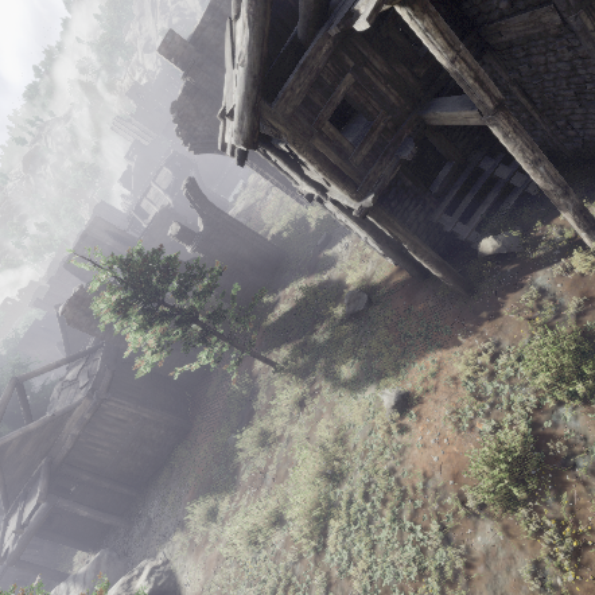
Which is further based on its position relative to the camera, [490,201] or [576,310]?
[490,201]

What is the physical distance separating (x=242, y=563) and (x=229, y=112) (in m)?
13.3

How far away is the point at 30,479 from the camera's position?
77.2 ft

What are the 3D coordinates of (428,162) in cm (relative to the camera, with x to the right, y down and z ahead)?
(488, -501, 1559)

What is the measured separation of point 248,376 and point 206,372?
20.2ft

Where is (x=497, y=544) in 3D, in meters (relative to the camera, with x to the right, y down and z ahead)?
(3.82, 4.70, 7.97)

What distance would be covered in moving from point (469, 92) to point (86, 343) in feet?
115

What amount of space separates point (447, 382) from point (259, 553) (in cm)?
816

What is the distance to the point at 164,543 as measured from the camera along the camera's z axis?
62.8 feet

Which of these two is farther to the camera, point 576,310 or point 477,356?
point 477,356

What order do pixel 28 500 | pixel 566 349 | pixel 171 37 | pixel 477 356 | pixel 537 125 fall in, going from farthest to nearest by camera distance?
pixel 28 500
pixel 171 37
pixel 537 125
pixel 477 356
pixel 566 349

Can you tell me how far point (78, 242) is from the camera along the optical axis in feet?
135

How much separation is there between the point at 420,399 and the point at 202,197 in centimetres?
1763

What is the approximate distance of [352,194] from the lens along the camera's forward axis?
33.6 ft

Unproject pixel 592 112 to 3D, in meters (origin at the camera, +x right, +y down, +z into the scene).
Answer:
(6.75, -4.23, 9.35)

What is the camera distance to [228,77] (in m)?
12.1

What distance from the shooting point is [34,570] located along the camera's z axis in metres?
23.1

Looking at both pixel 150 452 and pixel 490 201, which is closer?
pixel 490 201

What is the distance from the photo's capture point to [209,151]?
23933mm

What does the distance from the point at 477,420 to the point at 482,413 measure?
0.75ft

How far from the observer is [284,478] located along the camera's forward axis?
575 inches

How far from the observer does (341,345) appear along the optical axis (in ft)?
52.6

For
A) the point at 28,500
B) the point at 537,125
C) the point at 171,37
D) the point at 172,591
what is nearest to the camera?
the point at 537,125
